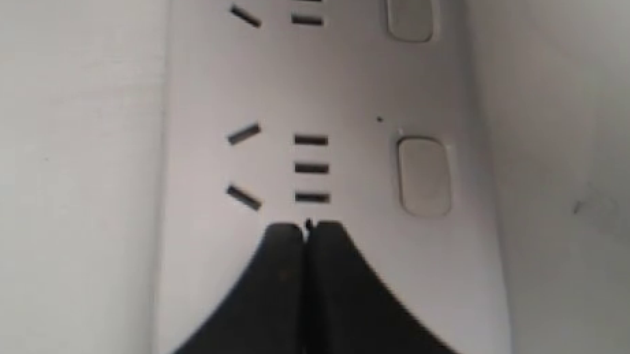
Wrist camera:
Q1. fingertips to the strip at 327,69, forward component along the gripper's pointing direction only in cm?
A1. About 4.4 cm

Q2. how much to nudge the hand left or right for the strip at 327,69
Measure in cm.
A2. 0.5 cm right

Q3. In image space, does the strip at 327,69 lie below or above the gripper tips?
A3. Above

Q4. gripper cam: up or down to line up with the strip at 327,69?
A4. Up

